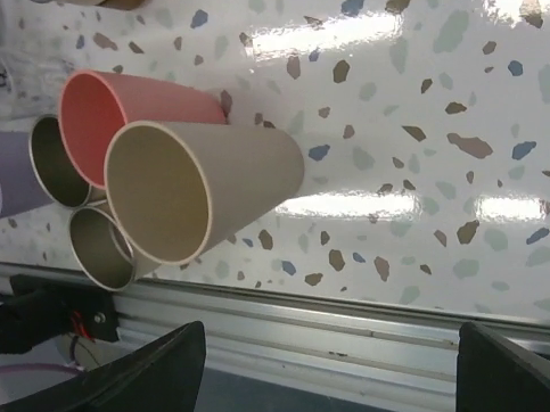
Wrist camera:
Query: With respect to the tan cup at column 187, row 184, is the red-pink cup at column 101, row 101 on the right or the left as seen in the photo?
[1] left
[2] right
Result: 1
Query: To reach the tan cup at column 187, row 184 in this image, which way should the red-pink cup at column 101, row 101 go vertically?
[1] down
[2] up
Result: 1
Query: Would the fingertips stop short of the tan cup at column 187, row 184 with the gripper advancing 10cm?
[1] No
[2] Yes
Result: 2
